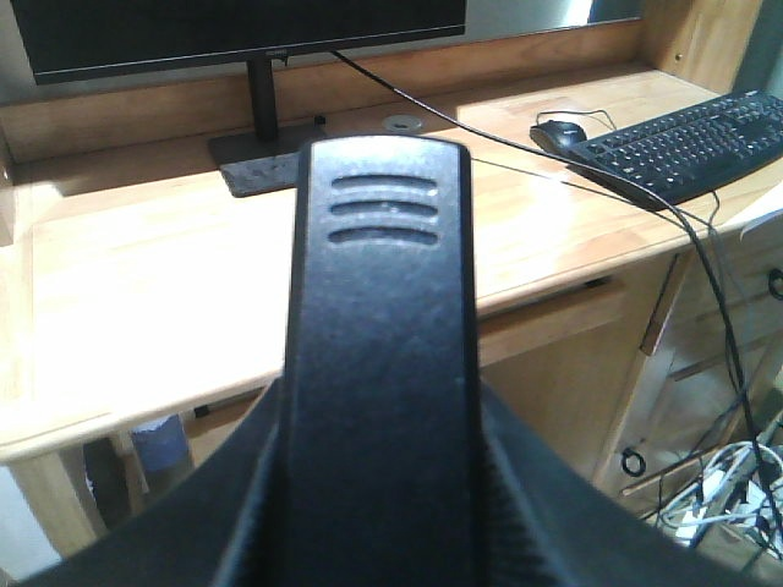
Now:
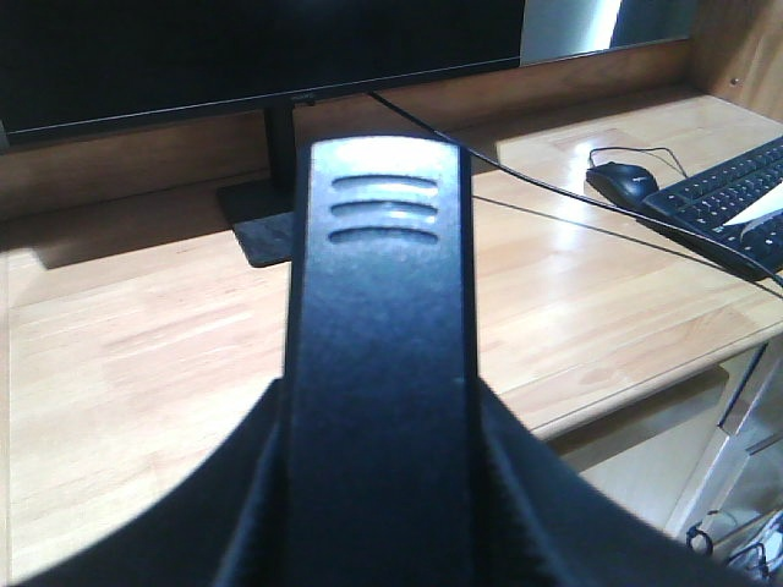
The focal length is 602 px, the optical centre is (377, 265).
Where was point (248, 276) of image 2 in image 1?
[231, 204]
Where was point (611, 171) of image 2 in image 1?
[549, 127]
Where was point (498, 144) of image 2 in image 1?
[459, 108]
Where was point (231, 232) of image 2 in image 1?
[218, 172]
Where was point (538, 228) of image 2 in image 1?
[481, 172]
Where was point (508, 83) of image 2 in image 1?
[470, 56]
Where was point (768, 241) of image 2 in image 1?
[670, 179]
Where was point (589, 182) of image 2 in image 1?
[530, 136]
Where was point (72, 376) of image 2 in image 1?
[84, 268]
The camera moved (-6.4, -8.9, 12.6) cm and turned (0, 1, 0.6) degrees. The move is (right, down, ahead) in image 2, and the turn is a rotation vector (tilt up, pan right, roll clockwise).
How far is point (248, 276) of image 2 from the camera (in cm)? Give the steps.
Match in image 1: (231, 204)
Lens distortion: small
Corrected for the turn = (231, 204) rotated by (0, -1, -0.6) degrees = (219, 205)
Disparity in y = 205 - 276 = -71 px
Pixels from centre = 205 - 265 = -60 px
Depth = (focal length · move down - pixels from centre · move ahead) / disparity = (602 · (-8.9) - (-60) · 12.6) / (-71) = (-5357.8 - (-756)) / (-71) = -4601.8 / (-71) = 64.8 cm
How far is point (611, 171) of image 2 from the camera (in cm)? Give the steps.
Match in image 1: (549, 127)
Lens distortion: small
Corrected for the turn = (549, 127) rotated by (0, -1, -0.6) degrees = (536, 126)
Disparity in x = 536 - 611 = -75 px
Pixels from centre = 536 - 377 = 159 px
Depth = (focal length · move right - pixels from centre · move ahead) / disparity = (602 · (-6.4) - 159 · 12.6) / (-75) = (-3852.8 - 2003.4) / (-75) = -5856.2 / (-75) = 78.1 cm
